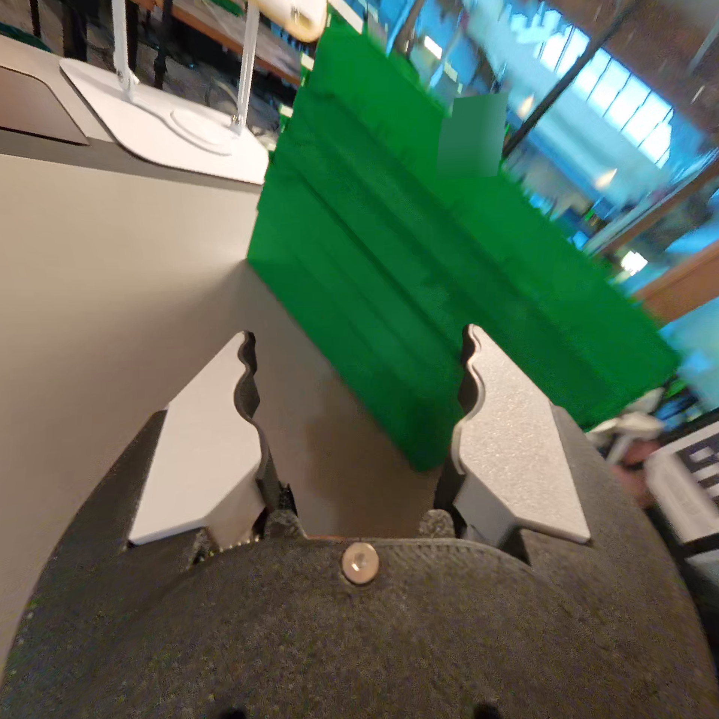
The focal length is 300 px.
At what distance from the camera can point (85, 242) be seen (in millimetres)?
211

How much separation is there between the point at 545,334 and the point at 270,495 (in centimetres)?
16.8

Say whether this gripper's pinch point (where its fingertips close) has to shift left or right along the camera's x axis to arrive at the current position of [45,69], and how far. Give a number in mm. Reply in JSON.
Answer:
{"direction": "left", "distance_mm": 308}

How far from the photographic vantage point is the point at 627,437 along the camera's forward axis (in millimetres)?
276

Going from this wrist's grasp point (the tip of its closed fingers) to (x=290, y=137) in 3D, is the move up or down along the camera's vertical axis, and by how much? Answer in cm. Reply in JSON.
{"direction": "up", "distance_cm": 14.5}

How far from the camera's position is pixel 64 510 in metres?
0.13

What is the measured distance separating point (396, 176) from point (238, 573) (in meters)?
0.21

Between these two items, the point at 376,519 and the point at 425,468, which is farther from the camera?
the point at 425,468

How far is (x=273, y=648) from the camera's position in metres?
0.04

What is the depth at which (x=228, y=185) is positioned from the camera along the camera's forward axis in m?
0.36

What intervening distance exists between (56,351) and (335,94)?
224 mm

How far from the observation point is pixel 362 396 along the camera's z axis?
269mm

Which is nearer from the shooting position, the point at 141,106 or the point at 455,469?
the point at 455,469

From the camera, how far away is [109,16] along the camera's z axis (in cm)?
117.7

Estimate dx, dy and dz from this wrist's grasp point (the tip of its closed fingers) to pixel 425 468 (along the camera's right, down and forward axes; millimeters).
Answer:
(56, 109, 105)

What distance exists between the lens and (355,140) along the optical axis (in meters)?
0.20

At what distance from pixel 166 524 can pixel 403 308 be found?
0.605ft

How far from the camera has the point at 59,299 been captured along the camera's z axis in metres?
0.18

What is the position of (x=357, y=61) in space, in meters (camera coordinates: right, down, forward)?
(-0.001, -0.177, 0.179)

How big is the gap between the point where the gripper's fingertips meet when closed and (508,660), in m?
0.13

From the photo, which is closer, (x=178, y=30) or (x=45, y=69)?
(x=45, y=69)

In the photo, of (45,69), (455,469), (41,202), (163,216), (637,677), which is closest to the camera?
(637,677)

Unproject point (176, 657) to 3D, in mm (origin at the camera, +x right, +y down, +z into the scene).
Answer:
(-25, 40, 41)

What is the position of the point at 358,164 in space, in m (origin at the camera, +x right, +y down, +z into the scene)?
(0.000, -0.129, 0.200)

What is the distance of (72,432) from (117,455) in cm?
2.2

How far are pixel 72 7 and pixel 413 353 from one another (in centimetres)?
167.9

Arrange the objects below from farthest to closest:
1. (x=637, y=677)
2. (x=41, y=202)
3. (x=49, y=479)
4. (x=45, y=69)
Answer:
(x=45, y=69), (x=41, y=202), (x=49, y=479), (x=637, y=677)
